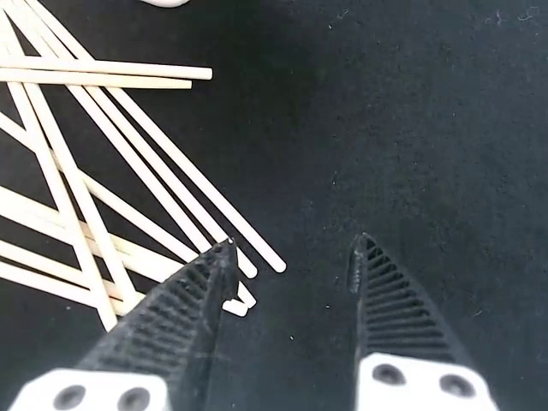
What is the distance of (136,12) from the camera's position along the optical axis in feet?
0.693

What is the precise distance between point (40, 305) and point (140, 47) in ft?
0.446

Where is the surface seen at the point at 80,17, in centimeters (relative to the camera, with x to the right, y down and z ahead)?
(-10.8, -9.9, 20.4)

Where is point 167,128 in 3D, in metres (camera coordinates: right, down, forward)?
(-0.059, -0.039, 0.197)

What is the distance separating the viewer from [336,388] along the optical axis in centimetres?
17.9

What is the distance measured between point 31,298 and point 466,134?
0.793 feet

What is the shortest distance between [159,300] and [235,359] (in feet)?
0.277

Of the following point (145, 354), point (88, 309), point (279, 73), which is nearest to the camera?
point (145, 354)

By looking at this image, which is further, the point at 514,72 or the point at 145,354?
the point at 514,72

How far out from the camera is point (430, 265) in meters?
0.205

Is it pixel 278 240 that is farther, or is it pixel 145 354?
pixel 278 240

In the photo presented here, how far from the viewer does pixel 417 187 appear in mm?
216

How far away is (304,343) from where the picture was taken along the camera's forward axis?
182 millimetres

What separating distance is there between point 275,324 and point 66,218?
106mm

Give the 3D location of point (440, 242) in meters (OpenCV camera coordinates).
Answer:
(0.085, 0.020, 0.210)

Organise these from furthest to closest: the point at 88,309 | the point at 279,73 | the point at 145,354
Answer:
the point at 279,73 > the point at 88,309 > the point at 145,354

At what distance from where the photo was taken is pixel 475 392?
0.240 ft

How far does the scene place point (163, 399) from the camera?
0.073 m

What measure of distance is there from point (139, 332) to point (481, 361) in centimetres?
17.7

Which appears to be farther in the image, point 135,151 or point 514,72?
point 514,72

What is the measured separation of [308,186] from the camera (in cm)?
20.4

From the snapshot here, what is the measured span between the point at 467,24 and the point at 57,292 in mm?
284

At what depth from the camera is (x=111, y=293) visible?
0.170 m
